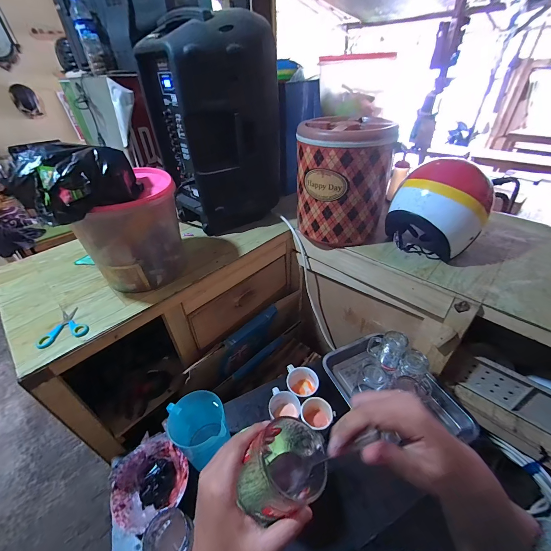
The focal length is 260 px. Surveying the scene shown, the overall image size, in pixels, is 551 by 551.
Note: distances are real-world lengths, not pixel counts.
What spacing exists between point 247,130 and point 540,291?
2.911ft

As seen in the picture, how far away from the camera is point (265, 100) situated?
777 millimetres

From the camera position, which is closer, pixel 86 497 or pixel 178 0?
pixel 178 0

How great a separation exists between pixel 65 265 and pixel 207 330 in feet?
1.523

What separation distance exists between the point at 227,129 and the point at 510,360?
3.715 ft

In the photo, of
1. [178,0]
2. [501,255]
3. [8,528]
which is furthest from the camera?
[8,528]

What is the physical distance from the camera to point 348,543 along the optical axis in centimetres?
51.4

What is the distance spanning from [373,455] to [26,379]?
63.0 cm

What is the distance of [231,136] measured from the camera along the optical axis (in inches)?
30.65

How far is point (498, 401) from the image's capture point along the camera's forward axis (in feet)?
2.507

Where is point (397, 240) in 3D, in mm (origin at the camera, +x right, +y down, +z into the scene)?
(372, -106, 805)

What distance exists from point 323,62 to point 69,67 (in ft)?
4.047

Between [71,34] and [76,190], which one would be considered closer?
[76,190]

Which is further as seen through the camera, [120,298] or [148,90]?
[148,90]

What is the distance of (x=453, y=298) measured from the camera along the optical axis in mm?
649

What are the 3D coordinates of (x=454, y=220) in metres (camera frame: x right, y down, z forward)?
(0.439, -0.136, 0.647)

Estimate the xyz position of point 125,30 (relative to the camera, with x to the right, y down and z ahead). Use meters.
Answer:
(-0.587, -0.960, 1.037)

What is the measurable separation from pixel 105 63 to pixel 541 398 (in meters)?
1.864

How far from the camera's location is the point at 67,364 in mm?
555

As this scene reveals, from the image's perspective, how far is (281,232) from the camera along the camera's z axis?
3.031 feet

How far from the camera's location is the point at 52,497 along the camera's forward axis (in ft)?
4.032

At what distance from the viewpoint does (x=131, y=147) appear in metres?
1.124

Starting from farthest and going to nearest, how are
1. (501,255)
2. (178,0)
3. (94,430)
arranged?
(178,0)
(501,255)
(94,430)
